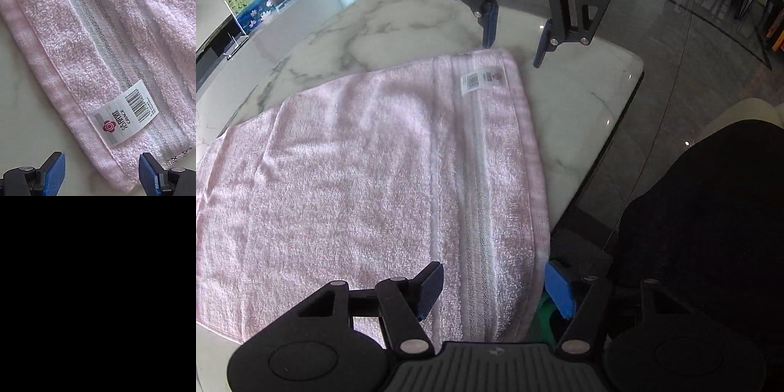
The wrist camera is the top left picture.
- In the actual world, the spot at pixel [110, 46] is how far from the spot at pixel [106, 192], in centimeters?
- I get 11.3 centimeters.
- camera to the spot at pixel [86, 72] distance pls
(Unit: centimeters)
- Maybe 18.0 centimeters.
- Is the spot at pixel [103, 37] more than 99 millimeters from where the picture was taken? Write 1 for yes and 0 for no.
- 1
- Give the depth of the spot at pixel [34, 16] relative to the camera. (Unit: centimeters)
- Somewhere near 17.0 centimeters.
